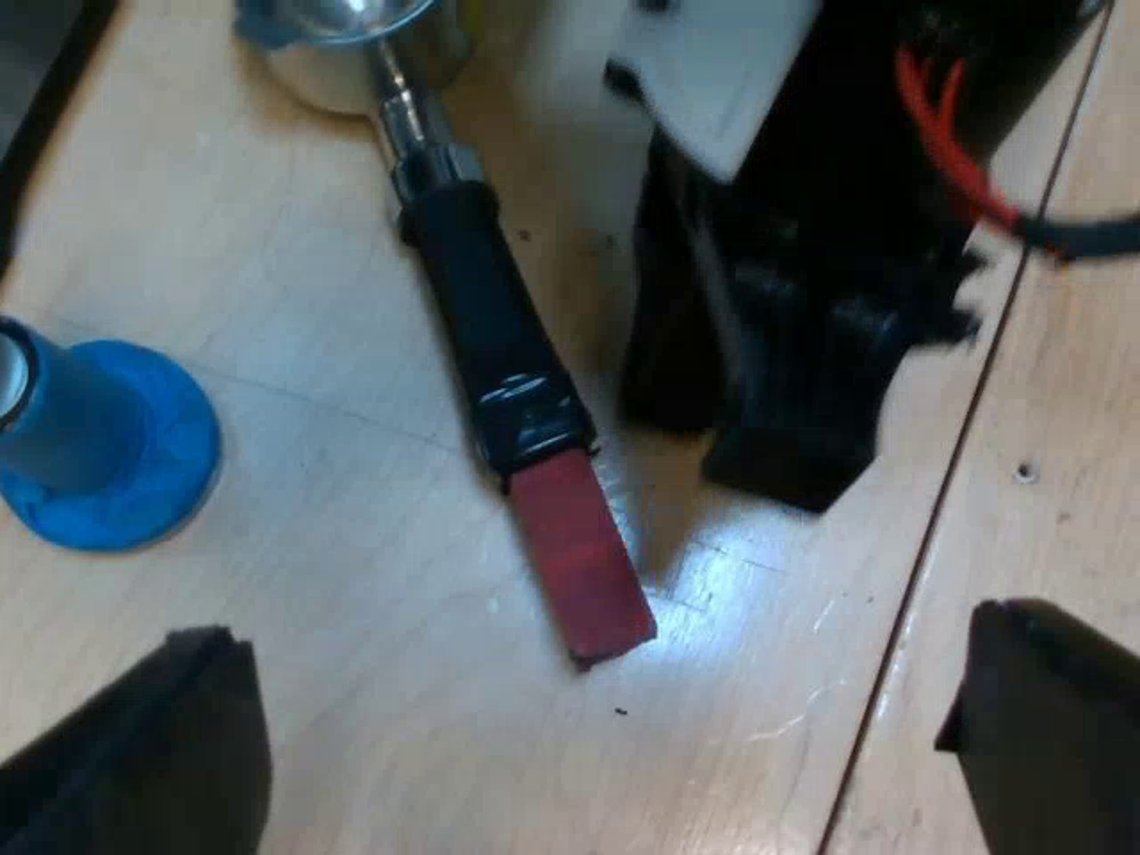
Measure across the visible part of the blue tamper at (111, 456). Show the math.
True span ~ 5.0 cm
Edges: (111, 341), (111, 551)
Apparent span = 551 - 341 = 210 px
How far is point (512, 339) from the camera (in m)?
0.251
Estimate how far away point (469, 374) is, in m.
0.251
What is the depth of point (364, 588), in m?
0.263
